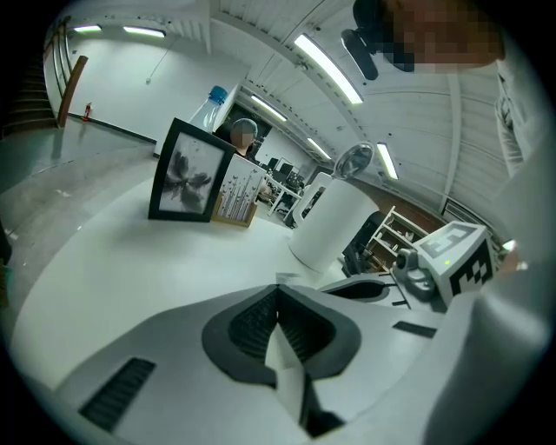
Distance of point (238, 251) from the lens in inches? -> Close to 9.0 in.
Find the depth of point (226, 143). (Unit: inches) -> 7.6 in.
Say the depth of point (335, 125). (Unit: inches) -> Estimated at 110.2 in.
